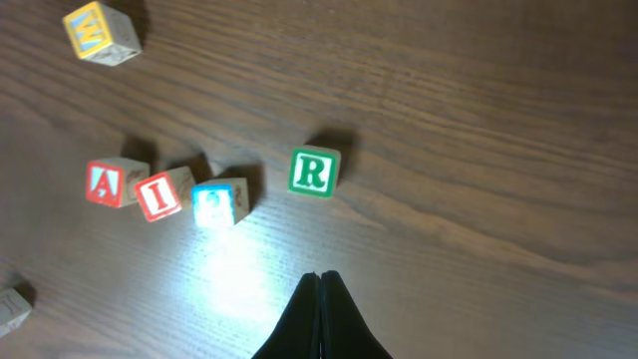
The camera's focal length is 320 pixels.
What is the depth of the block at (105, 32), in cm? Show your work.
True size ≈ 4.3 cm
Edge pixels: (72, 46), (130, 22)
Apparent size = √((130 − 72)² + (46 − 22)²) = 63 px
Distance = focal length × true size ÷ apparent size = 320 × 4.3 ÷ 63 = 21.8 cm
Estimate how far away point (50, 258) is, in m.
0.292
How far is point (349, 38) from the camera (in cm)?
22.3
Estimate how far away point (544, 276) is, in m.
0.226
